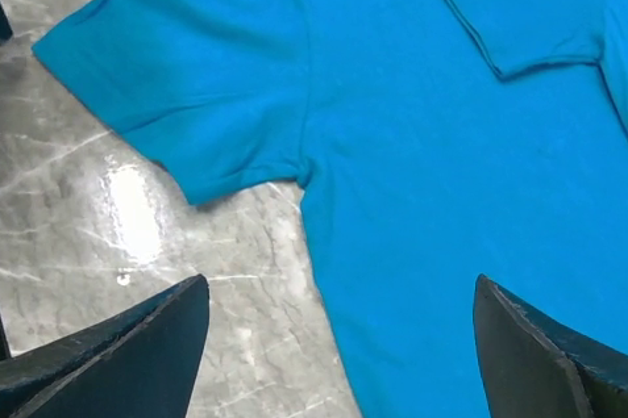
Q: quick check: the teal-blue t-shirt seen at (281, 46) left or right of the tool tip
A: Left.
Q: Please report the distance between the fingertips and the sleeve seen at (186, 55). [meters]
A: About 0.248 m.
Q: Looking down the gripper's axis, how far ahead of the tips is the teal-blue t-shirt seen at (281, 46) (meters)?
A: About 0.228 m.
